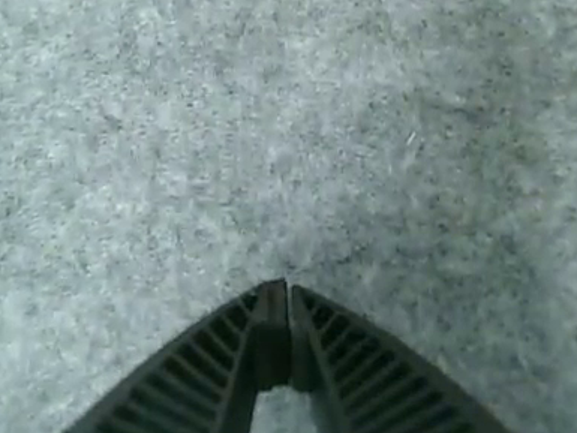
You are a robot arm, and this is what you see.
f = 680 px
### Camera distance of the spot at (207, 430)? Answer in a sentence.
That's 9.2 centimeters.

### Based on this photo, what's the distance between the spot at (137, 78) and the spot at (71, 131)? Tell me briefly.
Looks like 2.1 centimeters.

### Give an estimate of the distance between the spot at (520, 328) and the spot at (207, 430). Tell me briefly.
8.5 centimeters or so.

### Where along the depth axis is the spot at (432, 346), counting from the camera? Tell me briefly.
Somewhere near 15.1 centimeters.

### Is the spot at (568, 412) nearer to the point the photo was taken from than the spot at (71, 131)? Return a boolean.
True

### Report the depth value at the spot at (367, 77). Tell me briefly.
Approximately 16.7 centimeters.

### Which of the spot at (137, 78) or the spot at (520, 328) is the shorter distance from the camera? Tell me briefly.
The spot at (520, 328), by the look of it.

